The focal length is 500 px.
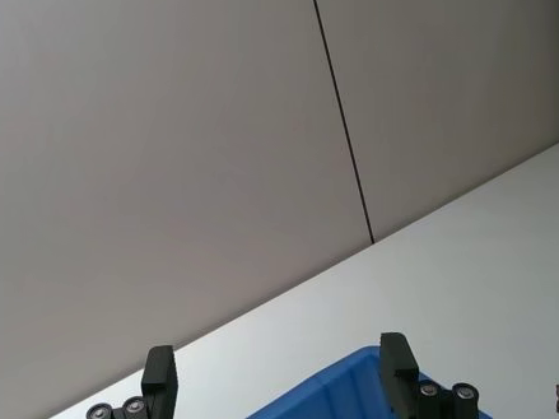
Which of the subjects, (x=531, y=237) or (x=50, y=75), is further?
(x=531, y=237)

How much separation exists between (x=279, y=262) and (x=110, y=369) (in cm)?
22.3

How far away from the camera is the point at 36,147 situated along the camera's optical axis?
1.484ft

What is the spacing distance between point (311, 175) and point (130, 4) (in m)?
0.28

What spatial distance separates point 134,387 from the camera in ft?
1.66

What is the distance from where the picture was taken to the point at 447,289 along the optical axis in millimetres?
537

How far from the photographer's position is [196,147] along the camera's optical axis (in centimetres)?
52.8

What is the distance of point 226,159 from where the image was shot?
547mm

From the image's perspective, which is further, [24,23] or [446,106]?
[446,106]

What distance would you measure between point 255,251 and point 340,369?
24.8cm

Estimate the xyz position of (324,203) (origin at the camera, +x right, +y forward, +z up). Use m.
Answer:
(0.054, 0.620, 0.008)

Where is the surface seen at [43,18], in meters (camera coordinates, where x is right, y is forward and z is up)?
(-0.214, 0.434, 0.173)

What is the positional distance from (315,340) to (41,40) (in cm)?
38.8

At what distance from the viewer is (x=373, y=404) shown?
37.4 centimetres

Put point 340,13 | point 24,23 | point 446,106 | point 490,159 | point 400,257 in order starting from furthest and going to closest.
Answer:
point 490,159 > point 446,106 > point 400,257 > point 340,13 > point 24,23

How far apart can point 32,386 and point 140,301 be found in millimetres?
131

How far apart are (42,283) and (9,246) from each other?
4.8cm

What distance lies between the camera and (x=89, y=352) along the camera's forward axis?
51.1cm

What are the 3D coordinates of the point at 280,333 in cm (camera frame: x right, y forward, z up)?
(0.1, 53.6, -13.0)

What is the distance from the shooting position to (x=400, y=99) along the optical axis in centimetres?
64.0

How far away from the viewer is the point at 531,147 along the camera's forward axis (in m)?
0.77

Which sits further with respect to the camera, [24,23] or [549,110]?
[549,110]

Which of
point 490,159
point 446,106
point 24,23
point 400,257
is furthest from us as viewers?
point 490,159
